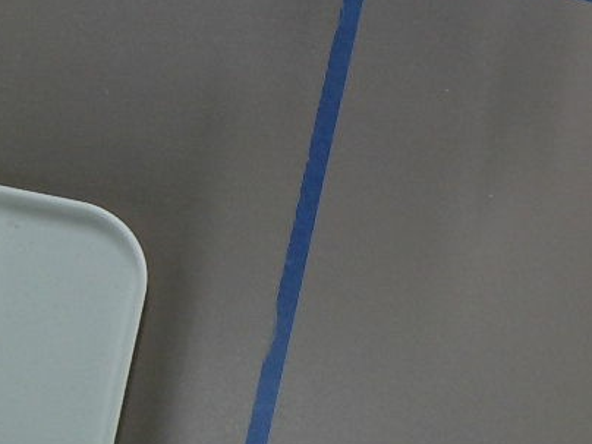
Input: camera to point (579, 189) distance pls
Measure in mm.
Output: Its depth is about 328 mm.
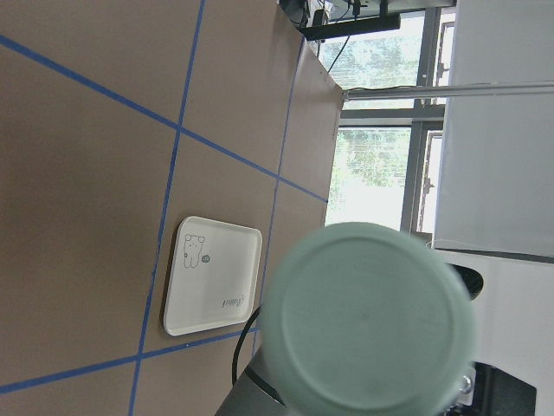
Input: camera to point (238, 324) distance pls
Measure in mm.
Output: Its depth is about 964 mm.
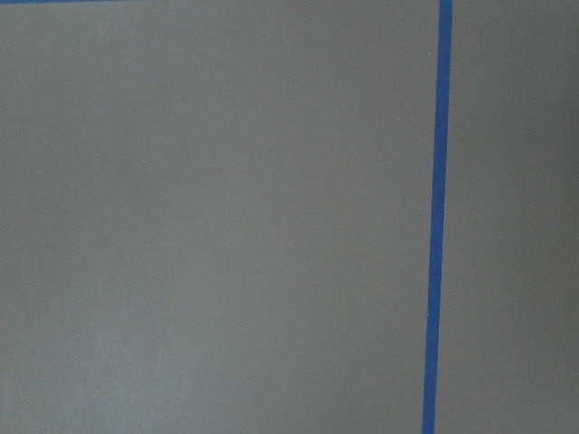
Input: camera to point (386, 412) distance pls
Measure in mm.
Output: Its depth is about 355 mm.
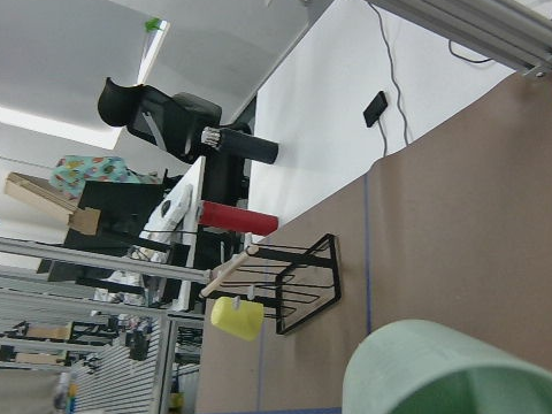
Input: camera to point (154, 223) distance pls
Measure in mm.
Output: Its depth is about 2761 mm.
